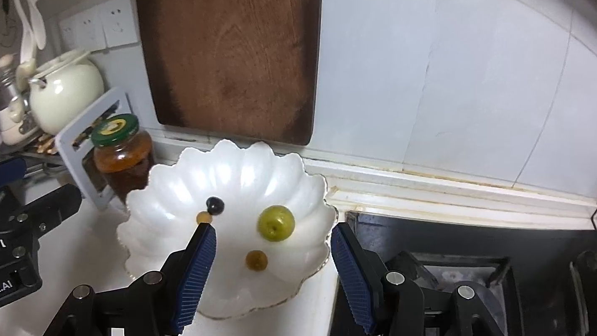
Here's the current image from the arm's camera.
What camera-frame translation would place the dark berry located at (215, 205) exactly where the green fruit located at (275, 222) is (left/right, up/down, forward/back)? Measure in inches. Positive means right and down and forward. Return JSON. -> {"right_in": 3.4, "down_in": 0.5, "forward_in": -1.9}
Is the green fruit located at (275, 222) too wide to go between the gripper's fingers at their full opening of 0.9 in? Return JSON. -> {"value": true}
